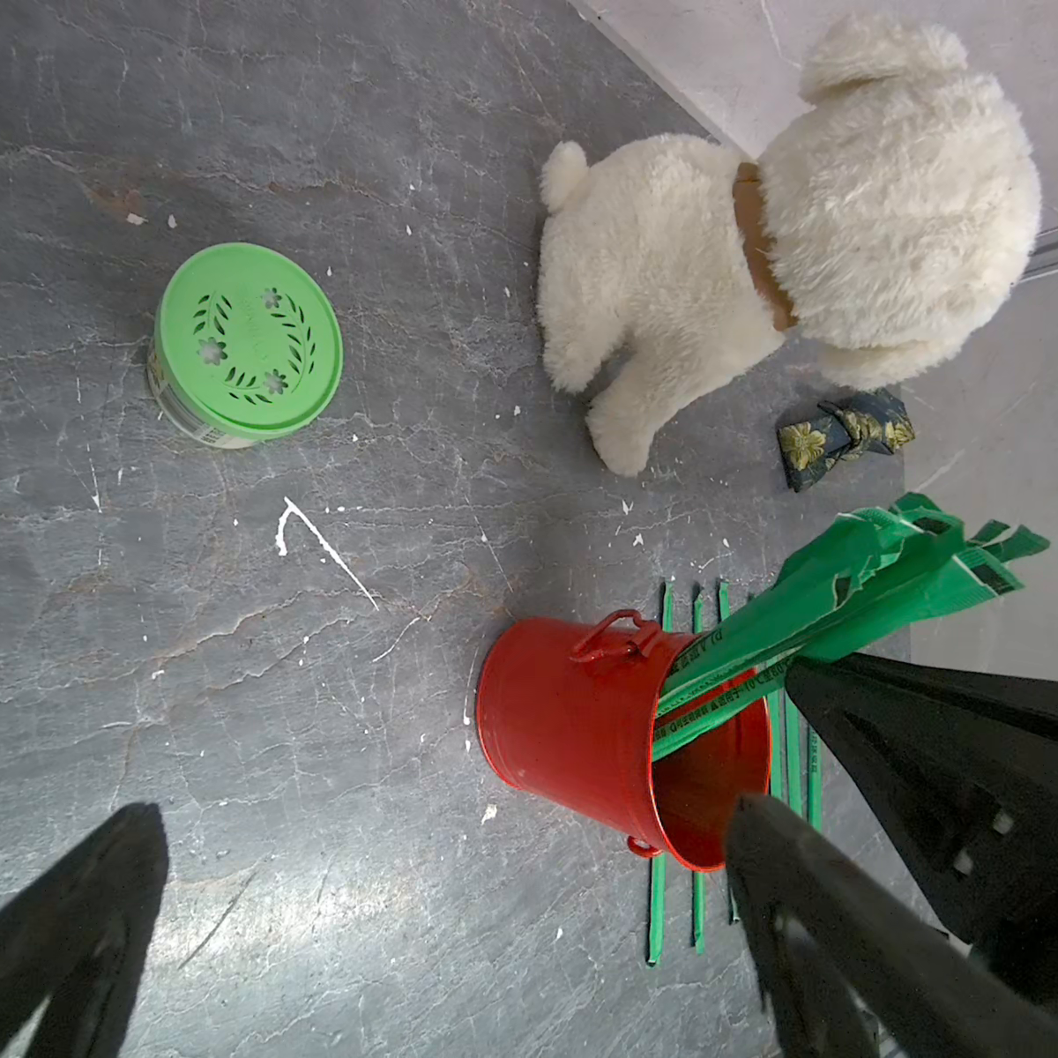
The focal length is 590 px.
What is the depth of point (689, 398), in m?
0.35
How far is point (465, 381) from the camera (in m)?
0.34
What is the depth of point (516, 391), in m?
0.36
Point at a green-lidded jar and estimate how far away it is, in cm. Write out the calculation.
Position in the image: (250, 345)
Opposite edges: (154, 329), (342, 369)
Apparent size = √((342 - 154)² + (369 - 329)²) = 192 px
Real size ≈ 6.8 cm
Depth = focal length × real size / apparent size = 590 × 6.8 / 192 = 20.9 cm
